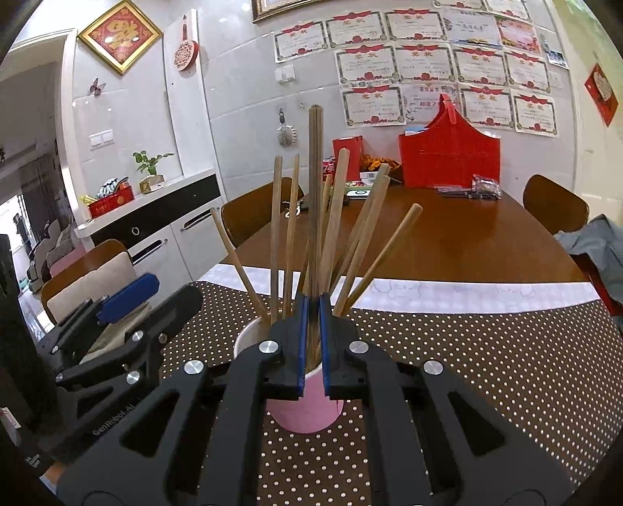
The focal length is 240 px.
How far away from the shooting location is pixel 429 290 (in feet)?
1.126

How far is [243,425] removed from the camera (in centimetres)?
4.5

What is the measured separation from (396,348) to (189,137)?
5.453 ft

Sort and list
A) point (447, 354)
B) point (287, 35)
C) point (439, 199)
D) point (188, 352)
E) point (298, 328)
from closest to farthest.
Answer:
point (298, 328) → point (447, 354) → point (188, 352) → point (439, 199) → point (287, 35)

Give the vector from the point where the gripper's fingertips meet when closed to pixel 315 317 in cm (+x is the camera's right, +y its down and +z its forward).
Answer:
(0.0, 0.6, 0.1)

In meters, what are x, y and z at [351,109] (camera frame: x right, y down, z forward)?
(0.181, -0.624, 1.014)

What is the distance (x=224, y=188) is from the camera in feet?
4.847

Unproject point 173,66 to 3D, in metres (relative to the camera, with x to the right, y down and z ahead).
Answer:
(-0.989, -1.238, 1.149)

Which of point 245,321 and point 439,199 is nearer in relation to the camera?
point 245,321

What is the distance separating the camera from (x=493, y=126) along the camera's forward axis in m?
0.796

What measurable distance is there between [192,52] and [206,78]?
0.791 feet

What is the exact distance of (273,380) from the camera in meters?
0.069

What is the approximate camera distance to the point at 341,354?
3.21 inches

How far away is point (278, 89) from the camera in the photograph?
42.61 inches

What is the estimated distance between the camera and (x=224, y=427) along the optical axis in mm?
44

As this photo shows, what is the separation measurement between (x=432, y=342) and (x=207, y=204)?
4.720 feet

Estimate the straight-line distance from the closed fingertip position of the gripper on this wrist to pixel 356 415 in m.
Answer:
0.165

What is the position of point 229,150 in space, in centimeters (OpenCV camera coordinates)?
(-51.5, -55.8, 134.1)

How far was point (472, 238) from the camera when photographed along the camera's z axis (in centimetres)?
46.0

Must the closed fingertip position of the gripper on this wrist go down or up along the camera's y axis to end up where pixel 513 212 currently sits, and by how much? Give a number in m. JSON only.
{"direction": "up", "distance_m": 0.124}

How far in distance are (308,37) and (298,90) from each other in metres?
0.317

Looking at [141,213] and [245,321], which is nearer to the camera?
[245,321]

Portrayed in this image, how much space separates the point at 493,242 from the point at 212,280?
2.016ft

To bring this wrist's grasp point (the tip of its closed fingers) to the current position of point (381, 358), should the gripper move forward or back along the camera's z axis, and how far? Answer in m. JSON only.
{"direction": "back", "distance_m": 0.055}

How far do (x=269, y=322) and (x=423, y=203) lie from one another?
661 mm

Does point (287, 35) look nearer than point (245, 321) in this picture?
No

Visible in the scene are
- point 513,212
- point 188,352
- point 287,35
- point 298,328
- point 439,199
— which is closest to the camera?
point 298,328
